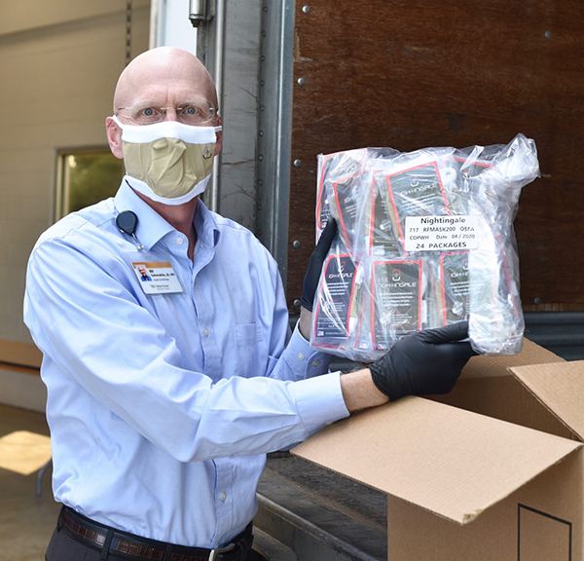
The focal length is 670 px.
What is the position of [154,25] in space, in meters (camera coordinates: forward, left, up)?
(2.44, 0.50, 0.93)

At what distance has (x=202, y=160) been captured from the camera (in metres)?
1.49

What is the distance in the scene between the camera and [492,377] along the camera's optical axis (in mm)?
1222

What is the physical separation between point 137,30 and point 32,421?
3.67 metres

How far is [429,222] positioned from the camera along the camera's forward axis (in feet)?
3.70

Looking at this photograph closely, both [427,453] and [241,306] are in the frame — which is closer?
[427,453]

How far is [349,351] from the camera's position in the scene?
47.3 inches

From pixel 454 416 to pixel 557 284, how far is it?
1834 millimetres

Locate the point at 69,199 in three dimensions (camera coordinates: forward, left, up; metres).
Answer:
(6.50, 2.17, 0.79)

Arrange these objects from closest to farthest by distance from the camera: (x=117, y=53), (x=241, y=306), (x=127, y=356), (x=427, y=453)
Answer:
(x=427, y=453), (x=127, y=356), (x=241, y=306), (x=117, y=53)

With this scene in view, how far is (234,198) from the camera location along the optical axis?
2211 millimetres

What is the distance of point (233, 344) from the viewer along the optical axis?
1.51m

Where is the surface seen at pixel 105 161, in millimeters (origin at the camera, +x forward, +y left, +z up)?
(6297, 1758, 1125)

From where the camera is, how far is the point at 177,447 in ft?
3.86

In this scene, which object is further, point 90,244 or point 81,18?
point 81,18

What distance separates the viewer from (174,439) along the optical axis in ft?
3.85

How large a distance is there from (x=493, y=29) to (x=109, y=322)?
1.90 metres

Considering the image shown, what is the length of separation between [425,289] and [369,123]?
1240mm

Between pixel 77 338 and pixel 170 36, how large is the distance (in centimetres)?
159

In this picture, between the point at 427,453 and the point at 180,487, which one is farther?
the point at 180,487

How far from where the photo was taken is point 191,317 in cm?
144

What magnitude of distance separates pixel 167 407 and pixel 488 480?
56 centimetres

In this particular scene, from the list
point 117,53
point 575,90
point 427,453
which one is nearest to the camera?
point 427,453
